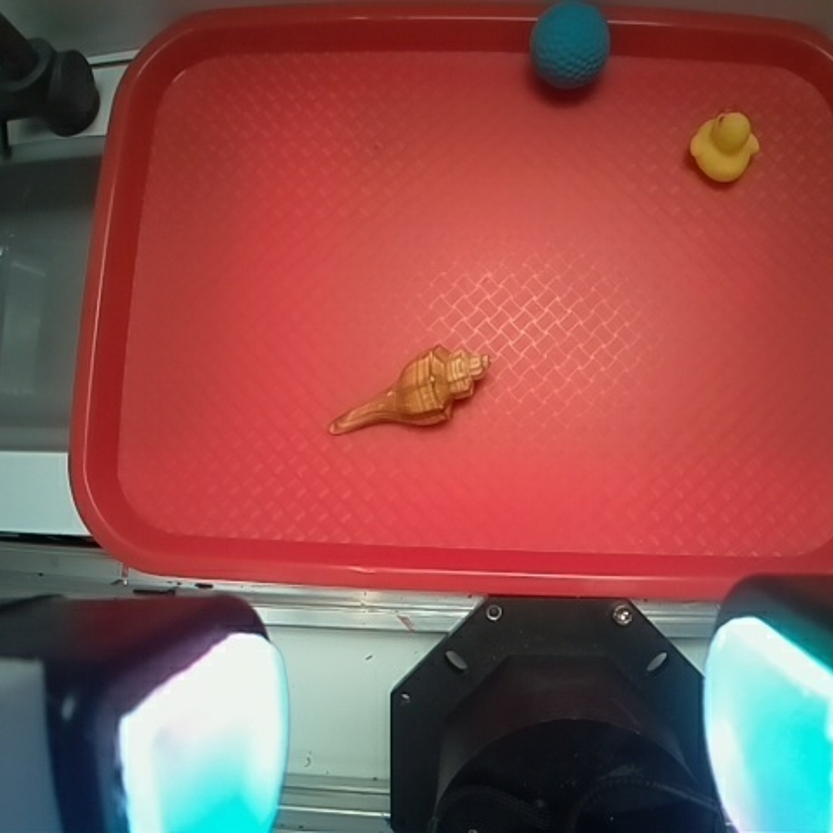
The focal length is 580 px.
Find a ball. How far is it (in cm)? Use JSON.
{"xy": [568, 47], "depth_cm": 28.4}
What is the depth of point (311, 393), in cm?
30.0
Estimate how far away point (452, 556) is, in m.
0.28
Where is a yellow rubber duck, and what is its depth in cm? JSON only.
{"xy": [724, 150], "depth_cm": 29.4}
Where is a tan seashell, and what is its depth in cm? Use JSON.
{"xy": [413, 393], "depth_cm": 27.1}
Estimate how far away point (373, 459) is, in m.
0.30
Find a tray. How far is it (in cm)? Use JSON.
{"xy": [106, 347], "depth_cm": 29.8}
